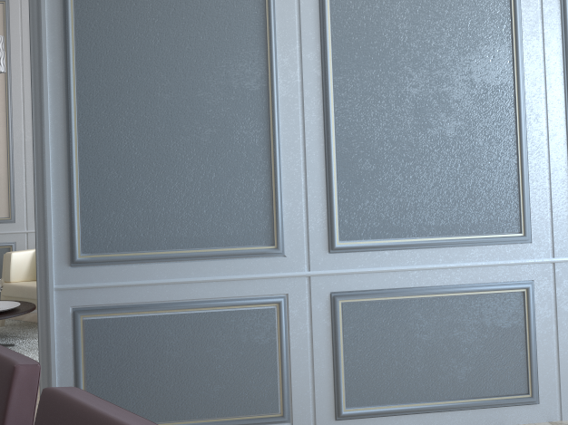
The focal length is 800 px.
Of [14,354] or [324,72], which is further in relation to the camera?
[324,72]

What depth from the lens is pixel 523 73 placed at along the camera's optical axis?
330cm

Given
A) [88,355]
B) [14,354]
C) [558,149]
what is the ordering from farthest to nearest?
[558,149]
[88,355]
[14,354]

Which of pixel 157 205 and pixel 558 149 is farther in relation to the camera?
pixel 558 149

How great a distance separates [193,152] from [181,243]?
356mm

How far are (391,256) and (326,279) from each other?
0.28m

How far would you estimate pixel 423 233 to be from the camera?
10.7ft

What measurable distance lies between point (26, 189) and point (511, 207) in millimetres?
4466

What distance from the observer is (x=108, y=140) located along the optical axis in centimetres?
309

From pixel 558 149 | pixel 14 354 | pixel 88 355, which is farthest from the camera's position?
pixel 558 149

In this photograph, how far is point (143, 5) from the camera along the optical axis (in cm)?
309

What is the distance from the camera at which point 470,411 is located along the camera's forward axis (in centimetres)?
333

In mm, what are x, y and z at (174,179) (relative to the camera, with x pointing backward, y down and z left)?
(-3135, -128, 426)

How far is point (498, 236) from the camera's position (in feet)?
10.9

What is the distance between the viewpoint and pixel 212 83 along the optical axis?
3.14m

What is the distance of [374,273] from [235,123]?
82 centimetres

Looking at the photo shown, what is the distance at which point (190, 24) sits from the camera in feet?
10.2

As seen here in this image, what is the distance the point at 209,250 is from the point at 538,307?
1377 millimetres

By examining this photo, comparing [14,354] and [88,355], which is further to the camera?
[88,355]

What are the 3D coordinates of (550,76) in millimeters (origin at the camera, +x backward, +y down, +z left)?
(-3318, -567, -1112)

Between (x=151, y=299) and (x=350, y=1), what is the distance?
1.42m

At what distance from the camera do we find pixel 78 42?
3062 millimetres

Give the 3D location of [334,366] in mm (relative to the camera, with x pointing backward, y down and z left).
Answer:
(-3246, 609, -200)
